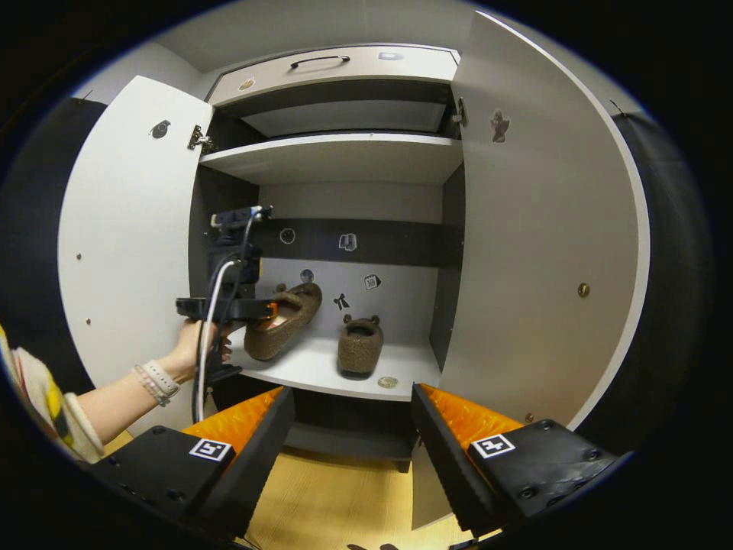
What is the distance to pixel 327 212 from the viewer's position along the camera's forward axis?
2.014 feet

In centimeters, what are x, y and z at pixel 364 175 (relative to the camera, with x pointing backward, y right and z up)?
(-53.2, -0.1, 26.5)

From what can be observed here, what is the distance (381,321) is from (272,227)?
41.6cm

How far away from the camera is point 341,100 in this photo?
1.337 feet

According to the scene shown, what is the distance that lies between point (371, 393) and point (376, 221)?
17.52 inches

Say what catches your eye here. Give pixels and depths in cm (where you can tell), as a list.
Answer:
- handle [321,61]
- resting shoe [360,347]: 41.6 cm
- shelf [310,365]: 43.5 cm

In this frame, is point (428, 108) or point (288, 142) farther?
point (428, 108)

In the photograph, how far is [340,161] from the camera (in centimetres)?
43.9

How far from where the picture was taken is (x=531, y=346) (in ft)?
0.477

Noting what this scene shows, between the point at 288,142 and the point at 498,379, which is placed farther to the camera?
the point at 288,142

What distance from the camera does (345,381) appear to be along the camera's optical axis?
38.9 centimetres

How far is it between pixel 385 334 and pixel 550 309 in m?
0.530

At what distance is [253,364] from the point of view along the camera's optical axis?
1.316 ft

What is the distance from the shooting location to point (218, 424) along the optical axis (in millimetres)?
80

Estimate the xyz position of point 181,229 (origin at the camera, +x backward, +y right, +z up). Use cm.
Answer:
(-34.5, -33.4, 9.8)

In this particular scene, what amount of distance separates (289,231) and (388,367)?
1.505 ft

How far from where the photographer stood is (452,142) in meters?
0.320
